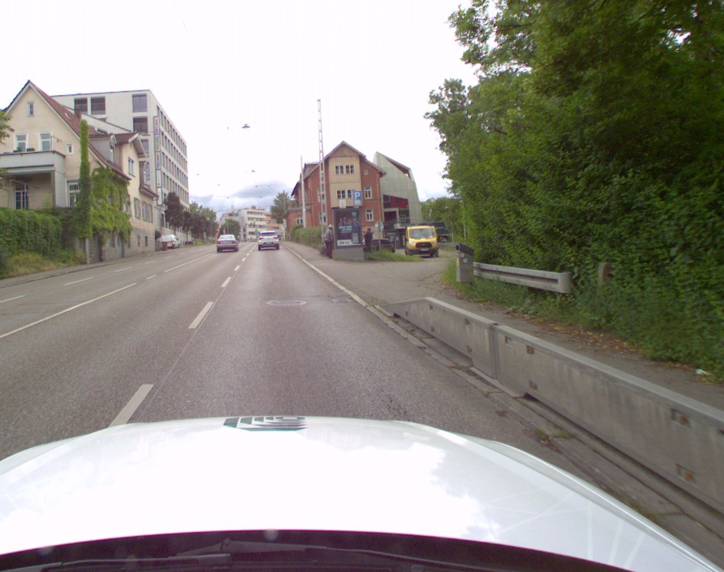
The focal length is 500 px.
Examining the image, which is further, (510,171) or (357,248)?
(357,248)

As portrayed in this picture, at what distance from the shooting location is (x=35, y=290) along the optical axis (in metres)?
14.6

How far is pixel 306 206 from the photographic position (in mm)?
72127

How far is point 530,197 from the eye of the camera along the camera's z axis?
378 inches

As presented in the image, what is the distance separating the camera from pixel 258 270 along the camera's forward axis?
1930 cm

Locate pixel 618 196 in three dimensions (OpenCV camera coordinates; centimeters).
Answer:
(360, -135, 813)

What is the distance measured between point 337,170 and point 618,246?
6565cm

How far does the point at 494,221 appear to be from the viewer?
35.7 feet

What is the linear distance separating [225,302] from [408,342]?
4.92 metres

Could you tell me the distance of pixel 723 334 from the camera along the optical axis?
548cm

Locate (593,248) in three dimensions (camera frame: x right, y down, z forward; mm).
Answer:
(3370, -614, 8473)

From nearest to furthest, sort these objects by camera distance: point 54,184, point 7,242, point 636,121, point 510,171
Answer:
point 636,121 < point 510,171 < point 7,242 < point 54,184

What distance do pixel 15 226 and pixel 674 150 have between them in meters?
26.0

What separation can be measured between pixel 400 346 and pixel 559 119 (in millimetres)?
4579

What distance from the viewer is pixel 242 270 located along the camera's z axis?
62.7 feet

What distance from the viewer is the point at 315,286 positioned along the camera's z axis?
44.8ft

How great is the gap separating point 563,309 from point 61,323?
8184mm

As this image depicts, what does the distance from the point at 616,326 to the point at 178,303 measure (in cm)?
779

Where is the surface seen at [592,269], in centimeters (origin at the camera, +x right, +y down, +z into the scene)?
(321, -30, 816)

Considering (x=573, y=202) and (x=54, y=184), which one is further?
(x=54, y=184)

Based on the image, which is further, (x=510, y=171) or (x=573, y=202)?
(x=510, y=171)

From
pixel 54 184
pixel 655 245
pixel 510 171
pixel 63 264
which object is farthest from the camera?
pixel 54 184

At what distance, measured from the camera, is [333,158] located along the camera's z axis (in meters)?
70.8
